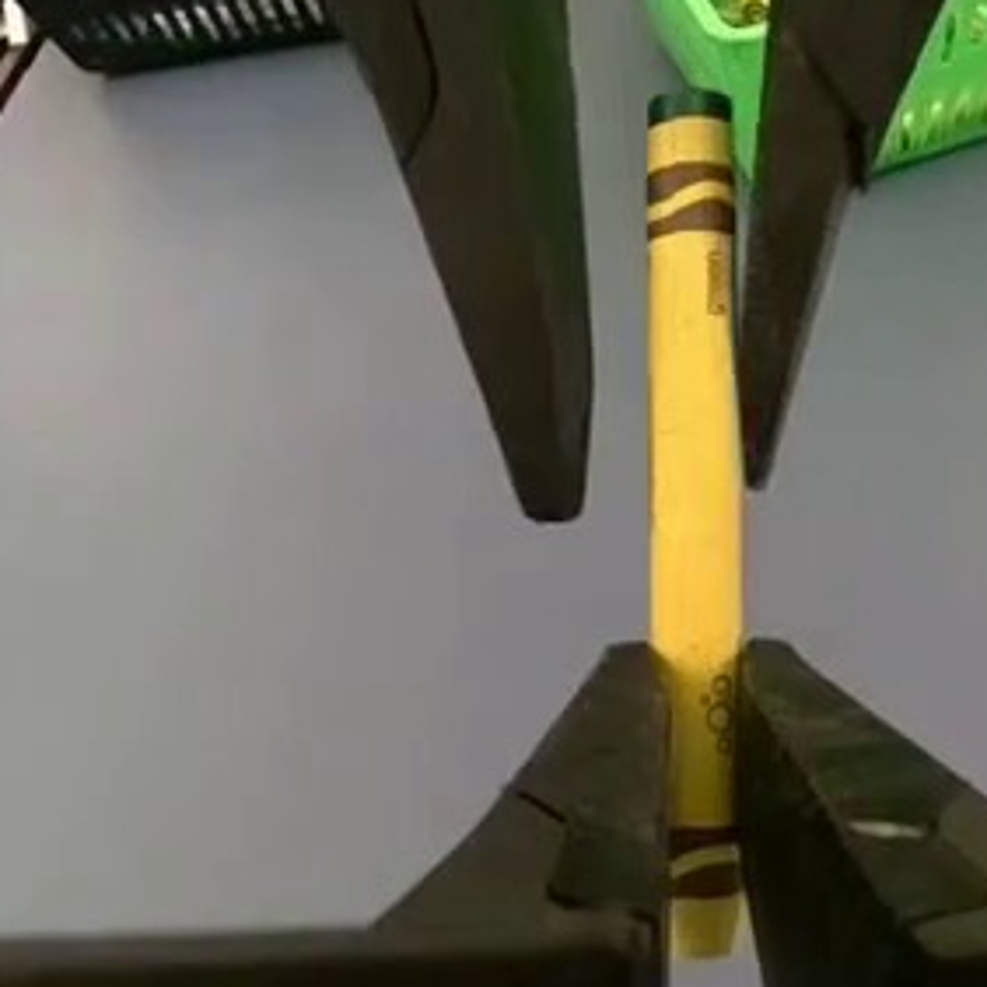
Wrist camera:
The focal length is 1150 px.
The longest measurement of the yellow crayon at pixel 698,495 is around 8.0cm.
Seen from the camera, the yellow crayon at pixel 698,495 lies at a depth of 10.5cm.
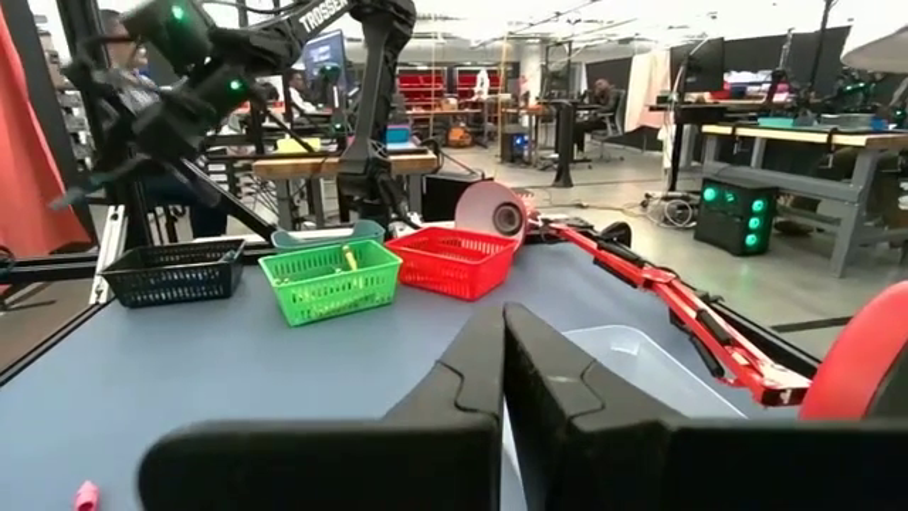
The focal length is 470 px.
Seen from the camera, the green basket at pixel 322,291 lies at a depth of 51.6cm.
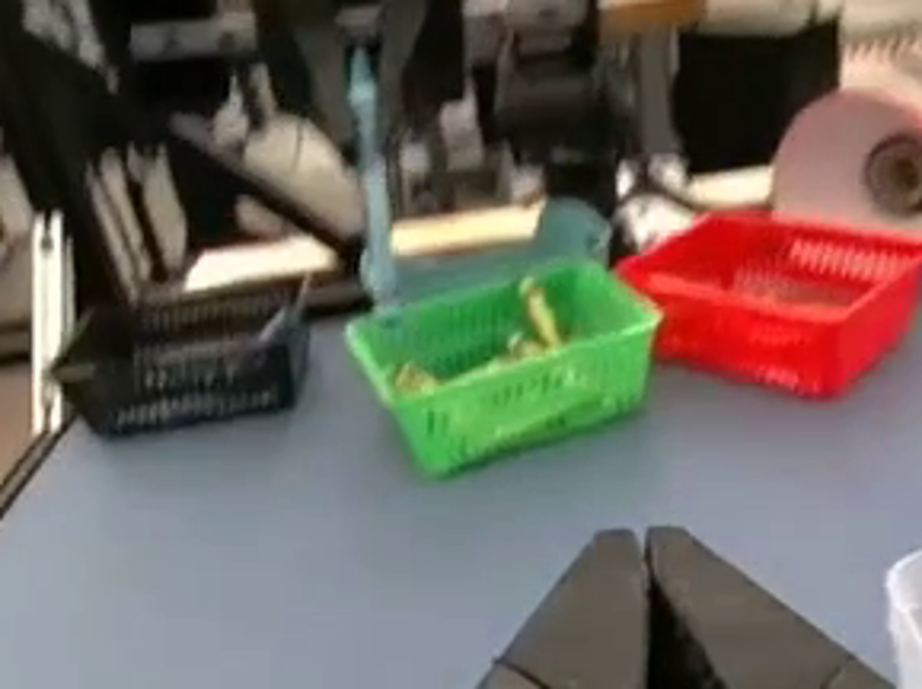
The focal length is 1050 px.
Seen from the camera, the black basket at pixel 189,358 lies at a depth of 61.1cm.
